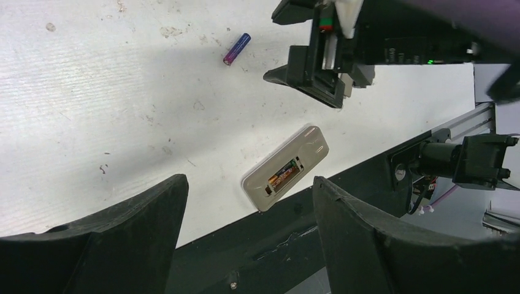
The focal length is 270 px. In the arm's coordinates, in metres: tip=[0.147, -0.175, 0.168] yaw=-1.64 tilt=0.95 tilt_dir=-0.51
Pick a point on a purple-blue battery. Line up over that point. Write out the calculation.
Purple-blue battery: at (244, 39)
Where the gripper would land: (179, 157)
Offset right in the image ≈ 0.072 m
Offset up in the image ≈ 0.133 m
Image right, in the arm's axes = (cos(yaw), sin(yaw)) = (cos(-1.64), sin(-1.64)) = (-0.069, -0.998)
Image up, in the arm's axes = (-sin(yaw), cos(yaw)) = (0.998, -0.069)
Move = offset right × image right + offset up × image up = 0.072 × (-0.069, -0.998) + 0.133 × (0.998, -0.069) = (0.128, -0.081) m
New position = tip + move = (0.147, -0.175) + (0.128, -0.081) = (0.275, -0.256) m
Distance to move = √(0.128² + (-0.081)²) = 0.151 m
Lined up before moving (within 0.02 m)? 0.151 ≥ 0.02, so no
